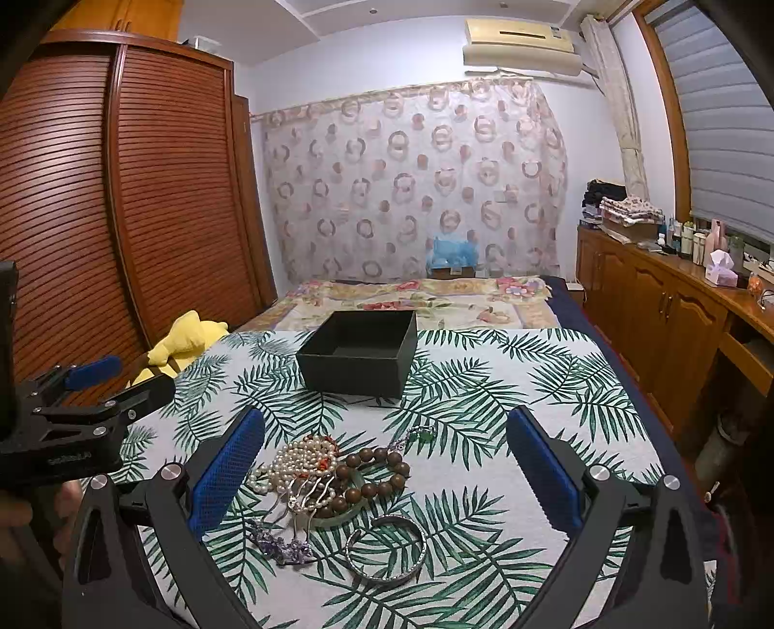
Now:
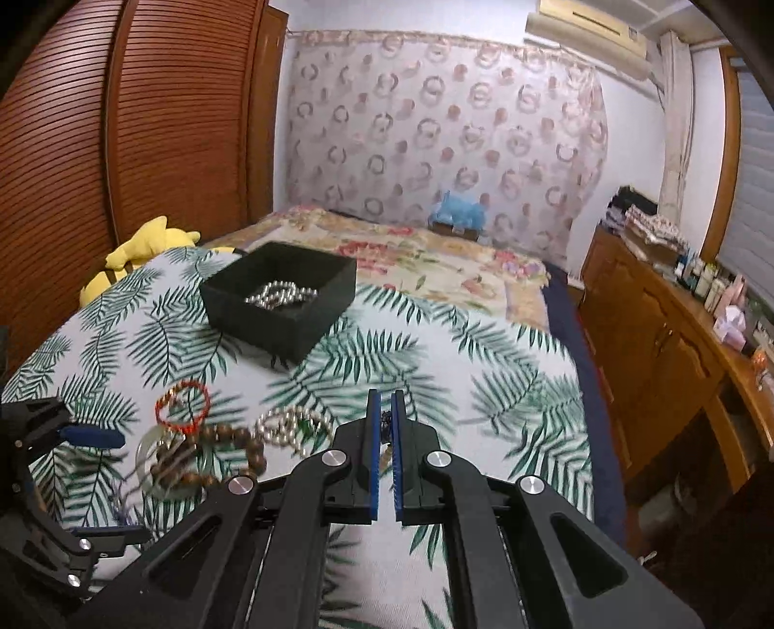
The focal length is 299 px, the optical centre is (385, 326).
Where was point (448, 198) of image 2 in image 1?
[438, 243]
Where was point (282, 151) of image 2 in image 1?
[273, 233]
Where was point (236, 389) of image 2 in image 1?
[358, 427]
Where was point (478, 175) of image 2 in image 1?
[460, 214]
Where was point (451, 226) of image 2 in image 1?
[448, 269]
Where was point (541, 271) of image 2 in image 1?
[541, 285]
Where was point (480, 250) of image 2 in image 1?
[483, 283]
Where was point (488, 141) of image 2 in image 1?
[460, 179]
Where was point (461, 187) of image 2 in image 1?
[447, 230]
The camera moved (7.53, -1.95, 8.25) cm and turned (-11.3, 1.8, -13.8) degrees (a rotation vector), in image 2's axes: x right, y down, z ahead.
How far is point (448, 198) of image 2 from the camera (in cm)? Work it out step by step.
Match in image 1: (438, 243)
Lens distortion: too large to triangulate
Estimated depth ≈ 190.7 cm
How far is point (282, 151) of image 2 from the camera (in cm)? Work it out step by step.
Match in image 1: (273, 233)
Lens distortion: too large to triangulate
Estimated depth ≈ 200.7 cm
